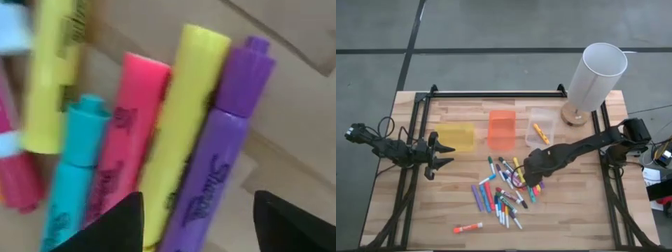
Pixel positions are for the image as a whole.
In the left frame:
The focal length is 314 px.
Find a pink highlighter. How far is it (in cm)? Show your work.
Location: (125, 128)
Edges: (105, 138), (146, 148)
Size in pixels = sqrt((146 - 105)^2 + (148 - 138)^2) = 42 px
Physical size: about 1.7 cm
Distance from the camera = focal length * physical size / size in pixels = 314 * 1.7 / 42 = 12.7 cm
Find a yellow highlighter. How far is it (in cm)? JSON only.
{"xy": [182, 128], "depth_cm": 12.2}
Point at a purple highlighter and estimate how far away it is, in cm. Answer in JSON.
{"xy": [205, 166], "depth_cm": 12.5}
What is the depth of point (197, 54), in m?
0.114
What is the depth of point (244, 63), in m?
0.113
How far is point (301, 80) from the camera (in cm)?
12.6
